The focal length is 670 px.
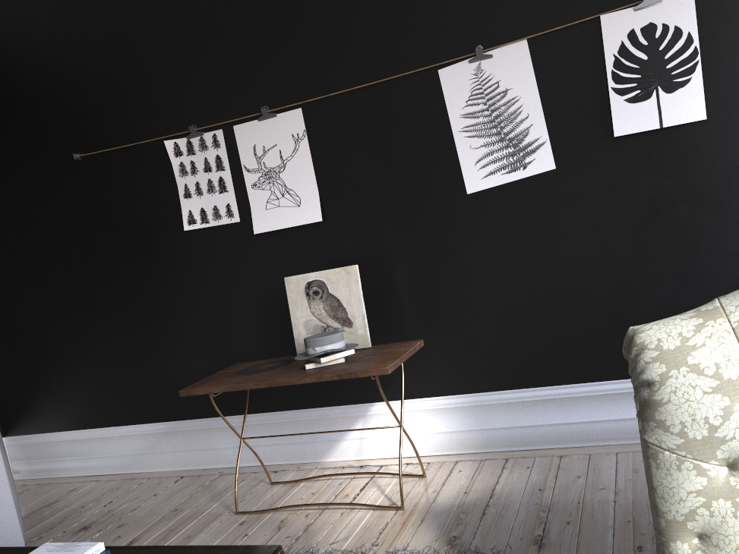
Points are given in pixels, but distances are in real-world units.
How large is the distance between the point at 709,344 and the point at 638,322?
1.83 m

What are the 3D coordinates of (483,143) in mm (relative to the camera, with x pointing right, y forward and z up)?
(587, 3485, 686)

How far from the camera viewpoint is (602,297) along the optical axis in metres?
3.38

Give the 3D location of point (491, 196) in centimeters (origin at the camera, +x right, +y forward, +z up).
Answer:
(64, 351, 42)

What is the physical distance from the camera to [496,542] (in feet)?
8.76

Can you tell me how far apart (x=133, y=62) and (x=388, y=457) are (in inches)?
112

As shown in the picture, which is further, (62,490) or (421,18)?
(62,490)

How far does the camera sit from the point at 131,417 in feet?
15.0

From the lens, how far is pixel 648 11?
123 inches

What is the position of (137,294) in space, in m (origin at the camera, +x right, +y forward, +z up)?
(-1.52, 4.41, -0.11)

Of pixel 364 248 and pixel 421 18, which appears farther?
pixel 364 248

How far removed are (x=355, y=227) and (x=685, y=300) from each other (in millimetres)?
1743

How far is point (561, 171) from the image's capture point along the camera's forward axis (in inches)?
133

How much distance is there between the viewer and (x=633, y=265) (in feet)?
10.9

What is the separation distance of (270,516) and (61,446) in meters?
2.25

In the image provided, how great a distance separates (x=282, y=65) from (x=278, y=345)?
5.35 ft

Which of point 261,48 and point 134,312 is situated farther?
point 134,312

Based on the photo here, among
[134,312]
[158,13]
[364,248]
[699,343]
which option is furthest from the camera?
[134,312]

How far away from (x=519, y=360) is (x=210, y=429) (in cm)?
206

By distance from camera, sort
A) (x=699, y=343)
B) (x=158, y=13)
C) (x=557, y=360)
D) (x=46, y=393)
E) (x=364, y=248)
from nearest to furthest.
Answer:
(x=699, y=343) < (x=557, y=360) < (x=364, y=248) < (x=158, y=13) < (x=46, y=393)

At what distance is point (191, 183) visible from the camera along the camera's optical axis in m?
4.14

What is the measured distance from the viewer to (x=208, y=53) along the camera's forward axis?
3979 millimetres

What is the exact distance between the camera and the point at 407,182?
3.66 metres
